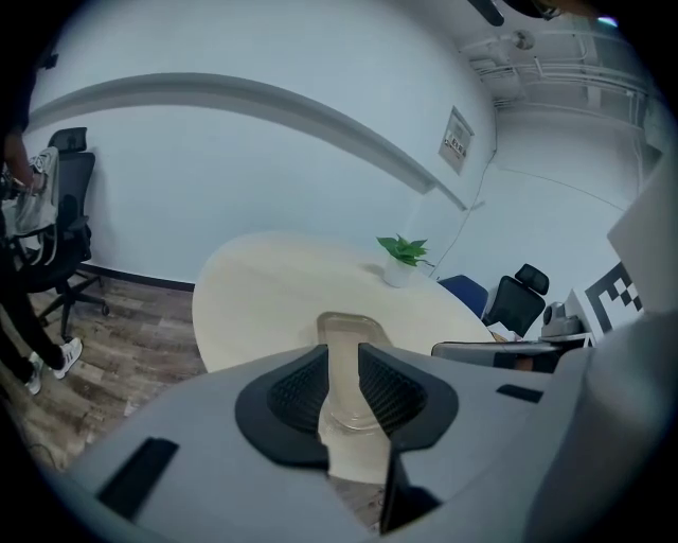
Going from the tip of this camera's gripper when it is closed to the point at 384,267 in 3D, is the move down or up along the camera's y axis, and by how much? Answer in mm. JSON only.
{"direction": "up", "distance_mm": 59}

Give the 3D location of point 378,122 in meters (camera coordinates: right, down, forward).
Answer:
(0.243, -0.943, 0.800)

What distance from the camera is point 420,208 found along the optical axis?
54.83 inches

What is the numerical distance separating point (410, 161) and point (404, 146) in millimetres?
167

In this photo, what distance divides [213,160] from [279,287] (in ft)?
3.230

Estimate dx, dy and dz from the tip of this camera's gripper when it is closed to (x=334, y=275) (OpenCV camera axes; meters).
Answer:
(-0.027, -0.035, 0.357)

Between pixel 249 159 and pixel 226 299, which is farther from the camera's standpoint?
pixel 249 159

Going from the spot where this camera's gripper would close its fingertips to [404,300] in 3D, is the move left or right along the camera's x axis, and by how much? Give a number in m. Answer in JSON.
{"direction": "right", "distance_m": 0.185}

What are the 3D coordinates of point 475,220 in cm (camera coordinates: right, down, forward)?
(154.5, -56.4, 148.0)

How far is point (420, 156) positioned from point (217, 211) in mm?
1502

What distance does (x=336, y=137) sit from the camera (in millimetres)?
887

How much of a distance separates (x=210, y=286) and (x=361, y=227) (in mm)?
1198

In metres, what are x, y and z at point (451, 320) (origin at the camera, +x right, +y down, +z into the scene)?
(0.362, 0.169, 0.447)

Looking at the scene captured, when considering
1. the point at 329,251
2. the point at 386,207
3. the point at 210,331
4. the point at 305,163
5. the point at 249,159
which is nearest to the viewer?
the point at 210,331

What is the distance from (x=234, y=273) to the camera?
1.028 ft

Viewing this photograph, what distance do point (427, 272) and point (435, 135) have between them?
1.401 metres

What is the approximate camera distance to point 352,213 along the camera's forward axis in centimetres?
120.9

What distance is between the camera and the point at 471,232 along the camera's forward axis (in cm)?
150.2

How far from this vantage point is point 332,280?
17.10 inches

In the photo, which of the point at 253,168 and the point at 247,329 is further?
the point at 253,168

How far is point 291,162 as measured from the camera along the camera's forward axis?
2.874 feet

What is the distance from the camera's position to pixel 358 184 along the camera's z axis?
1109 mm

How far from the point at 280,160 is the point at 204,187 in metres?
0.495

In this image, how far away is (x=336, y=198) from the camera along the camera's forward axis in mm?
1104

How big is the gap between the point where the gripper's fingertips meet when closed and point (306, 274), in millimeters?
328

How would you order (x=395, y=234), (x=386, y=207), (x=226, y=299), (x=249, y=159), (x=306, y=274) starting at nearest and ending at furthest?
(x=226, y=299), (x=306, y=274), (x=249, y=159), (x=386, y=207), (x=395, y=234)

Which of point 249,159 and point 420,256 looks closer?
point 420,256
